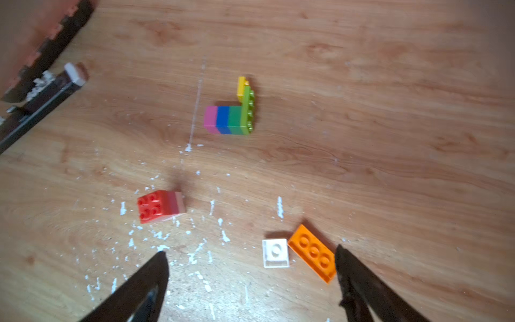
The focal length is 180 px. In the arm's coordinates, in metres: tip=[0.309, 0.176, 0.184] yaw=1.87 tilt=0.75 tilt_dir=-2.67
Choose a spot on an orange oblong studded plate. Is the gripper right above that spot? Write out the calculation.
Orange oblong studded plate: pixel (312, 252)
Spot straight below the gripper: (272, 229)
Gap right in the image ≈ 0.052 m
Gap up in the image ≈ -0.024 m
Image right, in the arm's axes = (cos(yaw), sin(yaw)) = (cos(1.87), sin(1.87)) = (-0.295, 0.956)
Image up, in the arm's axes = (-sin(yaw), cos(yaw)) = (-0.956, -0.295)
Move = gap right × image right + gap up × image up = 0.052 × (-0.295, 0.956) + (-0.024) × (-0.956, -0.295) = (0.008, 0.057) m
New position = tip + move = (0.309, 0.176) + (0.008, 0.057) = (0.317, 0.233) m
Length of the move = √(0.008² + 0.057²) = 0.058 m
Lined up (within 0.02 m)? 0.058 ≥ 0.02, so no
